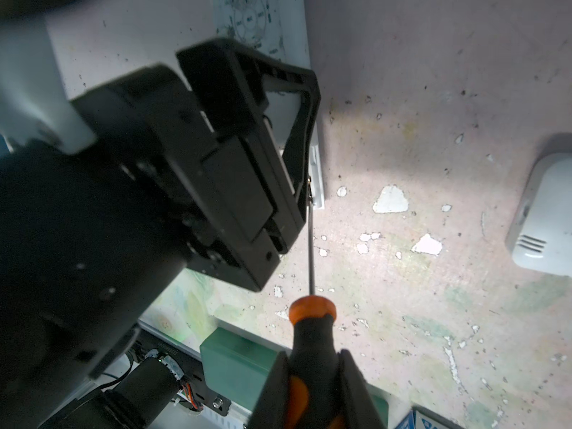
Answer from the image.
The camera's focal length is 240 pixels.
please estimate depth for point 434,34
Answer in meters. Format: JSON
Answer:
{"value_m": 0.112}
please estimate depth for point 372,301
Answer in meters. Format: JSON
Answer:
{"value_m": 0.175}
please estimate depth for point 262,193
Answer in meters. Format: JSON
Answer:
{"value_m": 0.084}
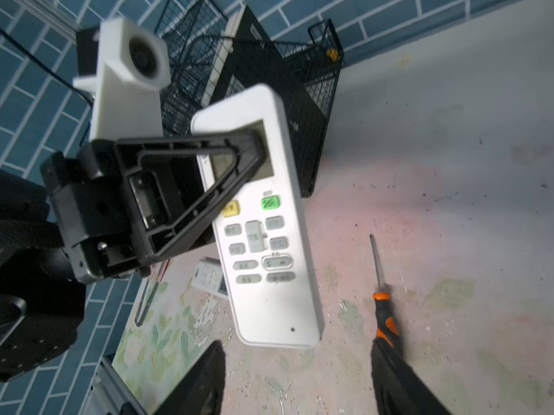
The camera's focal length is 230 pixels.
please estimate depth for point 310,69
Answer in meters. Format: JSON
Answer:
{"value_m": 0.524}
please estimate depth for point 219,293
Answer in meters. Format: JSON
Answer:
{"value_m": 0.449}
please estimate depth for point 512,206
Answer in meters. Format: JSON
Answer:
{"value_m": 0.231}
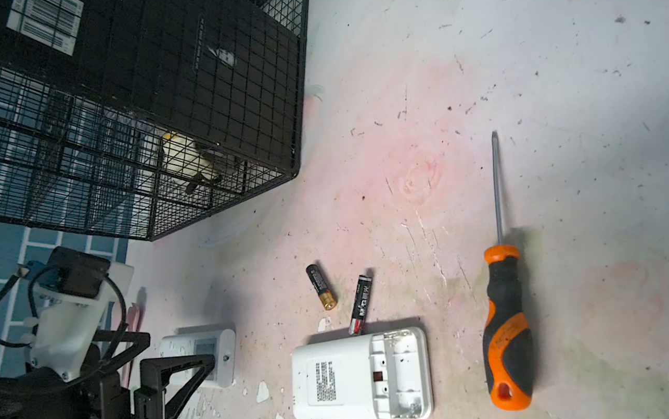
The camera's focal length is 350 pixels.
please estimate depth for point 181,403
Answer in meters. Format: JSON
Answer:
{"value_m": 0.320}
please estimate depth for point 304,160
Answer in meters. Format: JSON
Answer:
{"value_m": 0.374}
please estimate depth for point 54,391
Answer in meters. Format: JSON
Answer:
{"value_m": 0.276}
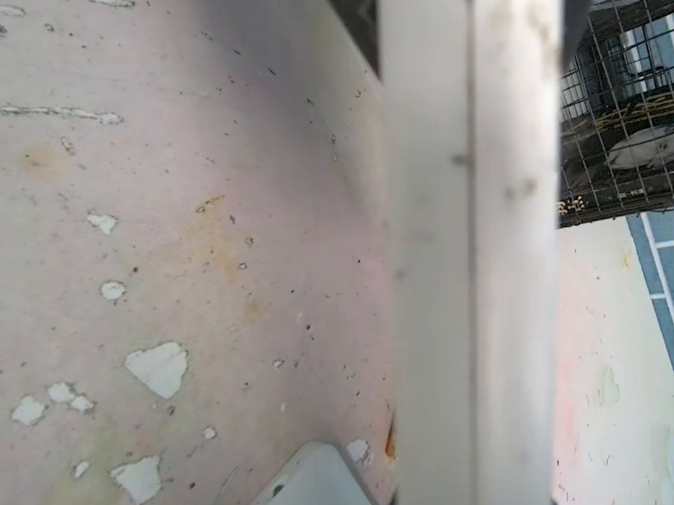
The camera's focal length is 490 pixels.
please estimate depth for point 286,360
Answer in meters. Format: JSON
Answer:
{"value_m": 0.239}
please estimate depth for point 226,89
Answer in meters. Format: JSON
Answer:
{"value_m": 0.237}
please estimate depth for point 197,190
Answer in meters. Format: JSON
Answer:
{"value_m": 0.225}
